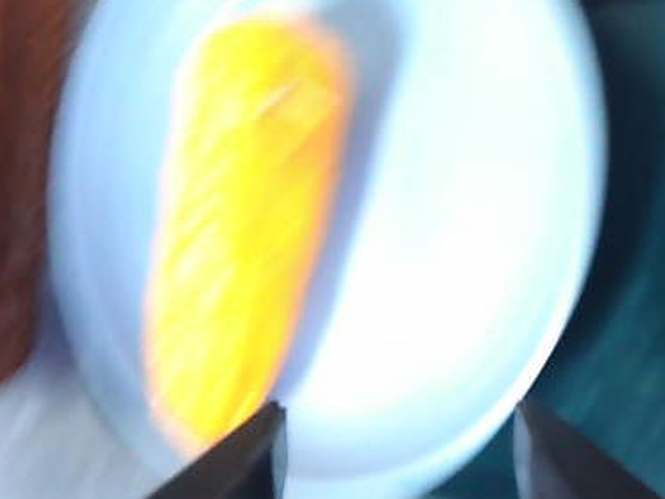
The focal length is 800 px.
The gap from the gripper tips to the orange-yellow corn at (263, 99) is around 12.2 centimetres.
To bring the tool in line with the plate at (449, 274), nudge it right.
Along where the gripper points, the separation between its tips and the plate is 11.1 centimetres.
